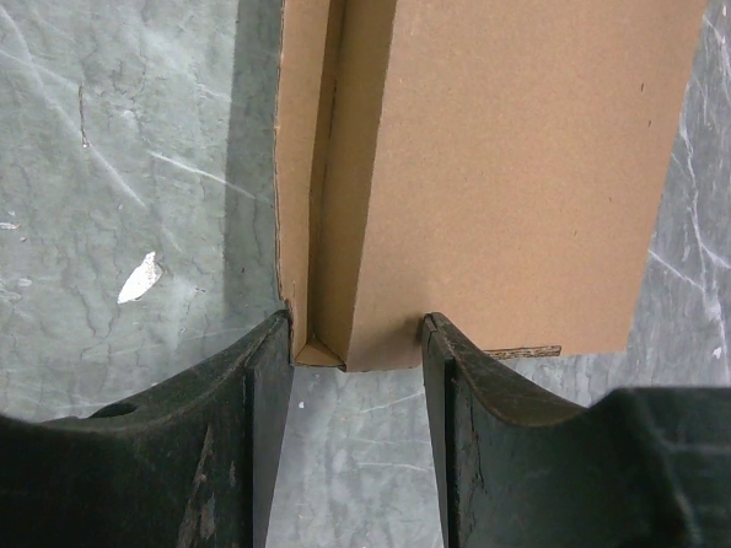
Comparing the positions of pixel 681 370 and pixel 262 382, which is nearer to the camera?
pixel 262 382

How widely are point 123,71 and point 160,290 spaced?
0.200ft

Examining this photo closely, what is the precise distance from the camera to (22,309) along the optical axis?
130 millimetres

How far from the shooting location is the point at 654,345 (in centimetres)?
26.5

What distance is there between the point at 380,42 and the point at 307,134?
0.108ft

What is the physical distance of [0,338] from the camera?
0.13 meters

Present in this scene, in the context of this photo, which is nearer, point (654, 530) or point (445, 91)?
point (654, 530)

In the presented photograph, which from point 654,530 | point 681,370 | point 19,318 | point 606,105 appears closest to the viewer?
point 654,530

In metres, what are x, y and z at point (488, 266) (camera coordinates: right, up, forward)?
(0.040, 0.003, 0.155)

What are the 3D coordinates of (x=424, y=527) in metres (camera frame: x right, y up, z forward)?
(0.026, -0.114, 0.217)

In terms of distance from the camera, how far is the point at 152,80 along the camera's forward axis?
0.13 meters

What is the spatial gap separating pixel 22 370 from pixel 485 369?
4.86 inches

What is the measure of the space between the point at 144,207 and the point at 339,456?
11.5cm

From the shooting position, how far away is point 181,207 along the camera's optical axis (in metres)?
0.14

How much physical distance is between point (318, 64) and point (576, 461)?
0.416 feet

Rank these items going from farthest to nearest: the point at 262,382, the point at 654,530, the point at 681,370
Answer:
1. the point at 681,370
2. the point at 262,382
3. the point at 654,530

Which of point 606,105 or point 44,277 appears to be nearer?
point 44,277

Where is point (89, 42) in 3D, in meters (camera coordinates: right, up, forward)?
(-0.070, 0.059, 0.122)

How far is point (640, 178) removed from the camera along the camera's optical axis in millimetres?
173

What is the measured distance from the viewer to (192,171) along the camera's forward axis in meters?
0.14

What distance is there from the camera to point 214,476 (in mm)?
79

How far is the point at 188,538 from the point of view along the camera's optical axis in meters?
0.07

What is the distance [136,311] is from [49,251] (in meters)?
0.03
